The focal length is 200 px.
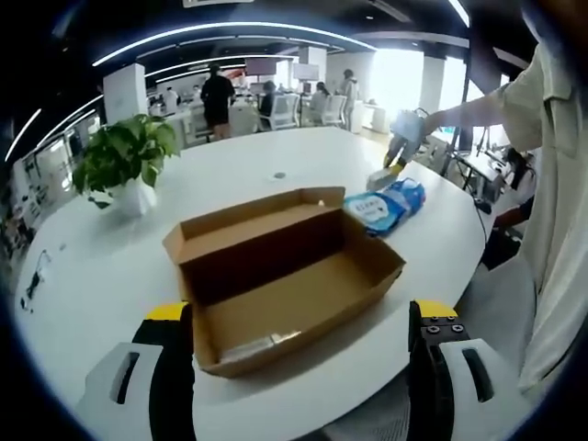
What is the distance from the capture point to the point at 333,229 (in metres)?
0.357

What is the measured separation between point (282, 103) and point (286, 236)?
2651 mm

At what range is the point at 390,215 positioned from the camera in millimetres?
429

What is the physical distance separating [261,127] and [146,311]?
2.903 meters

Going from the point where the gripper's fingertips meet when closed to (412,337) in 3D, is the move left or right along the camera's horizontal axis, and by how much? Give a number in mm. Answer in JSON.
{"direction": "right", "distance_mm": 61}

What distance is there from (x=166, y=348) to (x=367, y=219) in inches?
16.32

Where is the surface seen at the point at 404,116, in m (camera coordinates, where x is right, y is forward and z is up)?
(0.261, 0.390, 0.260)

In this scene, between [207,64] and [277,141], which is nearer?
[277,141]

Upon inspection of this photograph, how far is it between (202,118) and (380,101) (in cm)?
448.7

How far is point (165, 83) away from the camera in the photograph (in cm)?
387.9

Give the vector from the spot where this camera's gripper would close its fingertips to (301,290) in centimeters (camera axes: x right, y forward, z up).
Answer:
(0.3, 18.4, -6.9)

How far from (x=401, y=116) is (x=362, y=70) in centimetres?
587.1

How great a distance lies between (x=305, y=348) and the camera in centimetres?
23.2

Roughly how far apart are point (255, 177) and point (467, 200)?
834 mm

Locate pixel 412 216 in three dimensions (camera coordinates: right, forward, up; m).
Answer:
(0.310, 0.480, 0.008)

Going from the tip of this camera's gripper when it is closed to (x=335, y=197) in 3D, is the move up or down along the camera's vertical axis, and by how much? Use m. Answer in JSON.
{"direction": "up", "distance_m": 0.093}

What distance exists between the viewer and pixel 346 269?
344 mm

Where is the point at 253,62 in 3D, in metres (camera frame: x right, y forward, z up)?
(-0.792, 2.355, 2.568)

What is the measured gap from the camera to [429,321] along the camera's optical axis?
0.242 feet

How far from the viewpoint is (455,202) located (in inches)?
22.06

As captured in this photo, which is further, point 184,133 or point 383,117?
point 383,117

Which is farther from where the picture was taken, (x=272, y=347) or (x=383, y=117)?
(x=383, y=117)

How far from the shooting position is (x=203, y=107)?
7.396 feet

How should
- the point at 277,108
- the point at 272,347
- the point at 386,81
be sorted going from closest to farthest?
1. the point at 272,347
2. the point at 277,108
3. the point at 386,81

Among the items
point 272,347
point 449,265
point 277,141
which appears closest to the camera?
point 272,347

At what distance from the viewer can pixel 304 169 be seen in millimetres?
671

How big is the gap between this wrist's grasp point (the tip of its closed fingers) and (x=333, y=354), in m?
0.180
